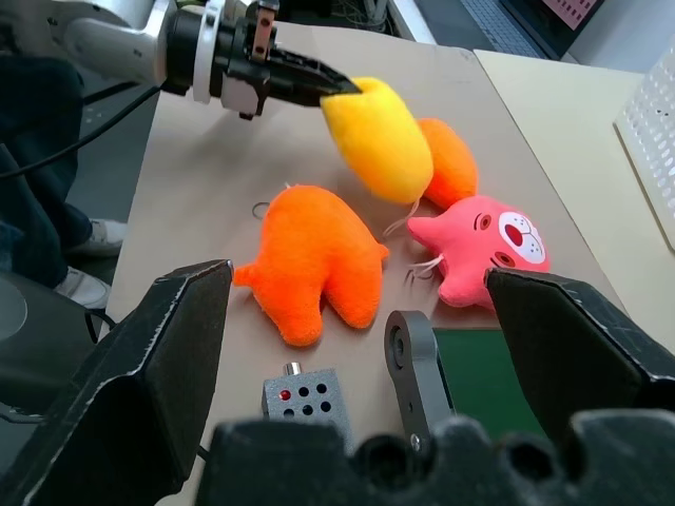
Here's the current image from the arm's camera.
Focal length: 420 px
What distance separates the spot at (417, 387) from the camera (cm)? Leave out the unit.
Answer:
19.8
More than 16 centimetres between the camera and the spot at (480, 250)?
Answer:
Yes.
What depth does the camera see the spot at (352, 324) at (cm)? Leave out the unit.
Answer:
27.6
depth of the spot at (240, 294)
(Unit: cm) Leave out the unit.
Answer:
27.9
